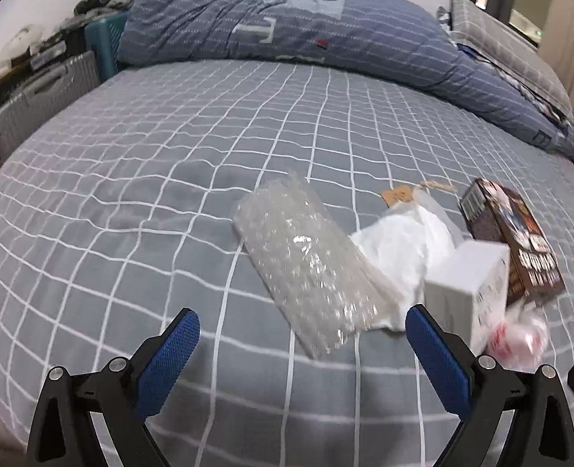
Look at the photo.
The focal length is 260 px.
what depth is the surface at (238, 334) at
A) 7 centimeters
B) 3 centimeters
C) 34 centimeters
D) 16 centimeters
D) 16 centimeters
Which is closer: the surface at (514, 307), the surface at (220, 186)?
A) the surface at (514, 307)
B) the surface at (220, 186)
A) the surface at (514, 307)
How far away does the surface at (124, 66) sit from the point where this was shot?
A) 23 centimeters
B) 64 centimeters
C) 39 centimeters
B) 64 centimeters
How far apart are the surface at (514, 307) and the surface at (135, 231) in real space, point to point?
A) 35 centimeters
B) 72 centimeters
A) 35 centimeters
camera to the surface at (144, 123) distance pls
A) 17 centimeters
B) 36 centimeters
B) 36 centimeters
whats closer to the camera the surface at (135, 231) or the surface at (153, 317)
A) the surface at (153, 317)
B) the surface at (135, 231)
A) the surface at (153, 317)
